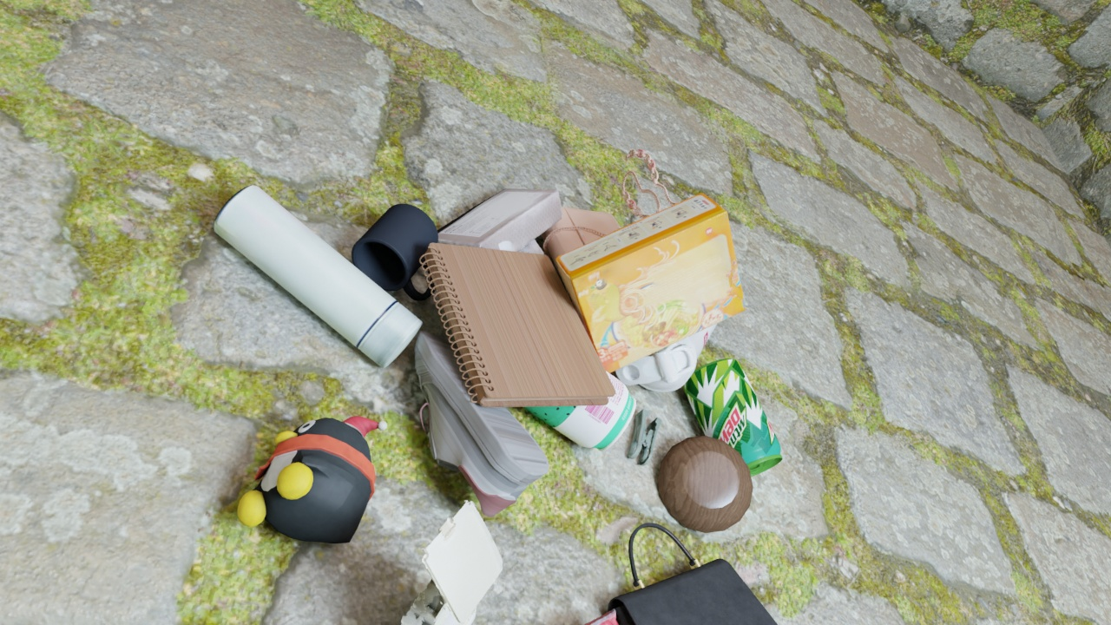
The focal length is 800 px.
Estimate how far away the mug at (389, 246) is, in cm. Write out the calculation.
Opposite edges: (411, 204), (412, 299)
True span ≈ 10.9 cm
Span in the image = √((412 - 411)² + (299 - 204)²) = 95 px
Depth = focal length × true span / span in the image = 800 × 10.9 / 95 = 91.8 cm
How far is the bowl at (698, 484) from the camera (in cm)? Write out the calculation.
Opposite edges: (656, 484), (752, 484)
True span ≈ 11.5 cm
Span in the image = 752 - 656 = 96 px
Depth = focal length × true span / span in the image = 800 × 11.5 / 96 = 95.8 cm
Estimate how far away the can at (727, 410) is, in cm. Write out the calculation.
Opposite edges: (705, 364), (759, 474)
True span ≈ 16.0 cm
Span in the image = √((759 - 705)² + (474 - 364)²) = 123 px
Depth = focal length × true span / span in the image = 800 × 16.0 / 123 = 104.1 cm
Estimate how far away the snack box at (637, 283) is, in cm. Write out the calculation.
Opposite edges: (572, 300), (731, 228)
True span ≈ 20.7 cm
Span in the image = √((731 - 572)² + (300 - 228)²) = 175 px
Depth = focal length × true span / span in the image = 800 × 20.7 / 175 = 94.6 cm
